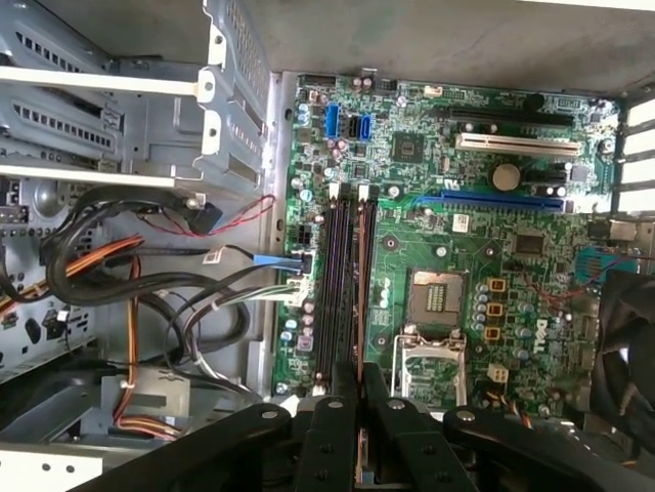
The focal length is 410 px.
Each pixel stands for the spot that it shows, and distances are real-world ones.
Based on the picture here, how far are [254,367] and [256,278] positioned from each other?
0.229 feet

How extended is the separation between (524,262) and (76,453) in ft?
0.98

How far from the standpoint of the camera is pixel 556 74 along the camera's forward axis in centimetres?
27.1

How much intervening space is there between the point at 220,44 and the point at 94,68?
0.553 feet

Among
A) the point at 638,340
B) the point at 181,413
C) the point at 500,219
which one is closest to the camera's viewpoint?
the point at 638,340

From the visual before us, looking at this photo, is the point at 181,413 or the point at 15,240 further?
the point at 181,413

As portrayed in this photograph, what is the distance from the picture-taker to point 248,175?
0.852ft

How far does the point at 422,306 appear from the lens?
1.003 ft

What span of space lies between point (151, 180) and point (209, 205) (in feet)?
0.32

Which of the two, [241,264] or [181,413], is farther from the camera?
[241,264]

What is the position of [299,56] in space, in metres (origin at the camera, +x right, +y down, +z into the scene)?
(-0.020, -0.131, 0.272)

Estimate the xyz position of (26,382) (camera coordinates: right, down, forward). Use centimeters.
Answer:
(-18.3, 8.0, 24.2)

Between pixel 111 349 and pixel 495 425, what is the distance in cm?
31.6

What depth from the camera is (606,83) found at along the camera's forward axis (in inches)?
11.02

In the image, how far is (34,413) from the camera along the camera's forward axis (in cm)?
24.4

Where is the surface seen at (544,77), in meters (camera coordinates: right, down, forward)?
(0.150, -0.119, 0.277)

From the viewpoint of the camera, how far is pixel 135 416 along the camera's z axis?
286mm

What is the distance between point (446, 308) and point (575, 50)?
18.4 cm

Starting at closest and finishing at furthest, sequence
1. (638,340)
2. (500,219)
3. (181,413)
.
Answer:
1. (638,340)
2. (181,413)
3. (500,219)

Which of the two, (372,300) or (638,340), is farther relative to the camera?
(372,300)

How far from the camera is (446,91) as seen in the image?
296mm

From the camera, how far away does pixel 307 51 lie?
0.866 feet

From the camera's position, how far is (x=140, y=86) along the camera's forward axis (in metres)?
0.16
